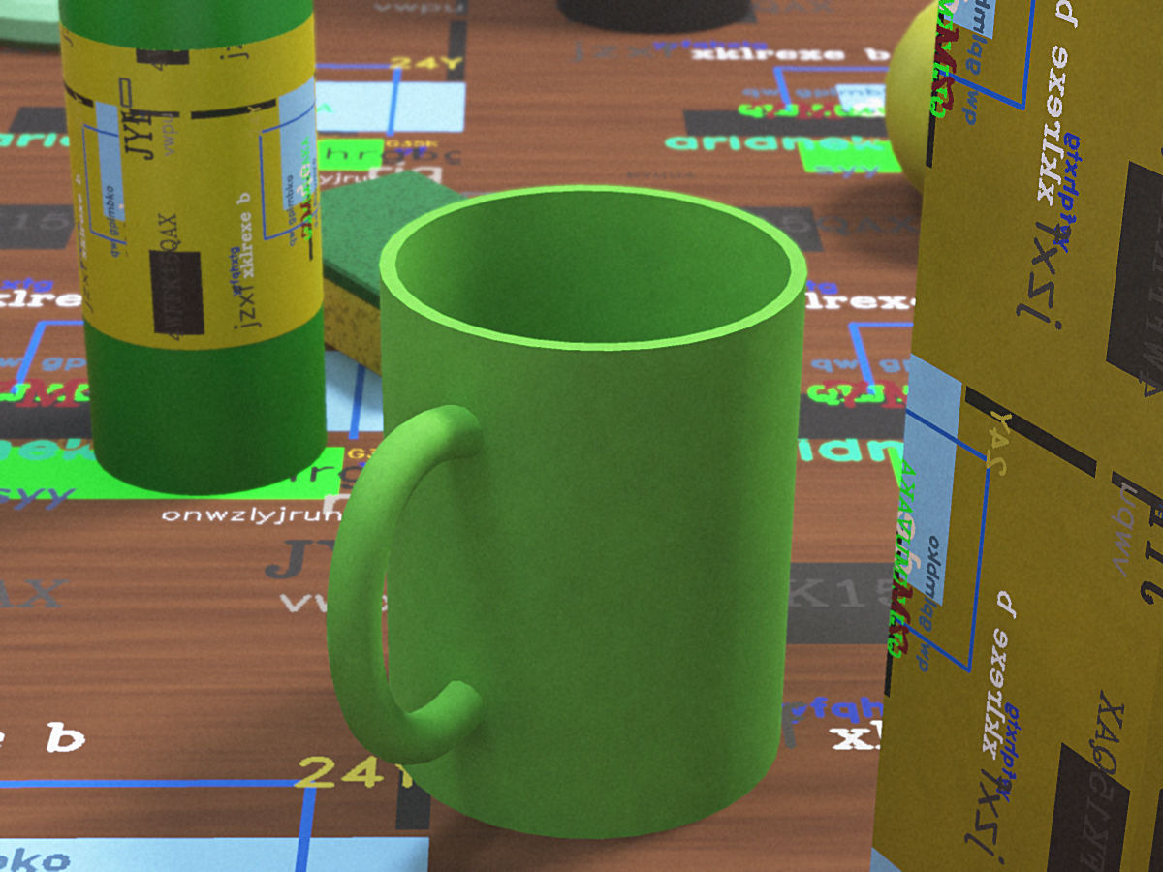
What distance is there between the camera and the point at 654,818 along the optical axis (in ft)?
1.668

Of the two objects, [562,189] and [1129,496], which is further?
[562,189]

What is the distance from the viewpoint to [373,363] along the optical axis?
0.696 m

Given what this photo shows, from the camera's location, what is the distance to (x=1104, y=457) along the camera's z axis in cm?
39.9

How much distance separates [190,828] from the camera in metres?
0.509

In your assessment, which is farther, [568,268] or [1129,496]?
[568,268]

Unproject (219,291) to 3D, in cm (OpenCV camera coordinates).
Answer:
(-8.7, -3.5, 61.2)

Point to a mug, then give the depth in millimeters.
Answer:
(577,510), 475 millimeters

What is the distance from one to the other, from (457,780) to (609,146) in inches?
15.40

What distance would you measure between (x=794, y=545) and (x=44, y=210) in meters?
0.306

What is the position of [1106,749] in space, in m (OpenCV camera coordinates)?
(0.085, 0.051, 0.415)

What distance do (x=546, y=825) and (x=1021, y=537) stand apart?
0.431ft

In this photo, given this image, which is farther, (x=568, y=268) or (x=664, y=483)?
(x=568, y=268)

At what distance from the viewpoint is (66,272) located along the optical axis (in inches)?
29.95

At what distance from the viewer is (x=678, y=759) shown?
0.504 m

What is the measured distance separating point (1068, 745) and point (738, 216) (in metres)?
0.144

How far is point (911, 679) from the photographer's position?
0.459 meters

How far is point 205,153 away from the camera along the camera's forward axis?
596mm
